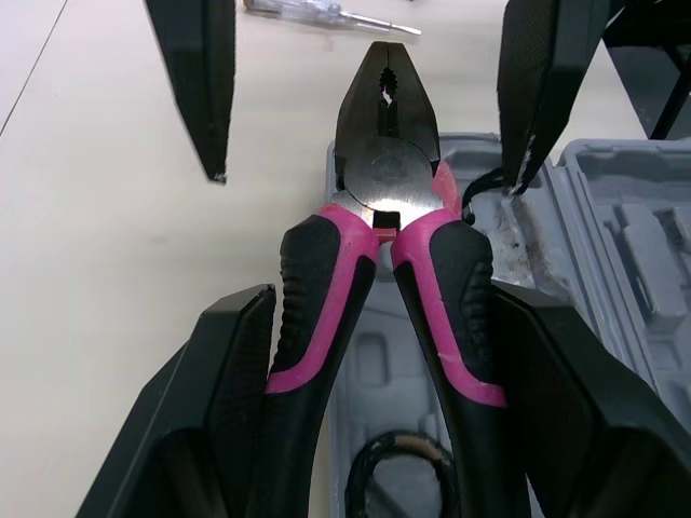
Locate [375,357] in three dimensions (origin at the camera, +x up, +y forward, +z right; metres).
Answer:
(-0.042, 0.187, 0.014)

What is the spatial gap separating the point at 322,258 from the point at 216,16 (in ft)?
0.195

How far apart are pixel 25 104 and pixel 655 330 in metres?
0.392

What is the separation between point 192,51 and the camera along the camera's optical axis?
90mm

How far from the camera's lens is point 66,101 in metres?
0.280

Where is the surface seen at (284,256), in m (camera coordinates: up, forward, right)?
(0.001, 0.089, -0.012)

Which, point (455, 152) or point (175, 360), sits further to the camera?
point (455, 152)

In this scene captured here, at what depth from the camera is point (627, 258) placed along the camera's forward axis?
0.210 metres

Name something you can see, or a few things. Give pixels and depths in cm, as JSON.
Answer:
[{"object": "pliers", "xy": [383, 183], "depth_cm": 9.5}]

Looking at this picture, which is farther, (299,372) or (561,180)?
(561,180)

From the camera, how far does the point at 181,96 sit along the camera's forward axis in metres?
0.094

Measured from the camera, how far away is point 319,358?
0.250 feet

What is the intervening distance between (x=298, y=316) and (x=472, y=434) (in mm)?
37

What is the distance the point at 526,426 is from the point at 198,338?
5.4 cm

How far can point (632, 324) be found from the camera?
189mm

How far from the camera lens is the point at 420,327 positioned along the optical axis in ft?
0.259

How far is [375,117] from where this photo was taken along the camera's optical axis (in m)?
0.102

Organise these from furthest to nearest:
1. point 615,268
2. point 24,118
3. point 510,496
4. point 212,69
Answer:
point 24,118, point 615,268, point 212,69, point 510,496
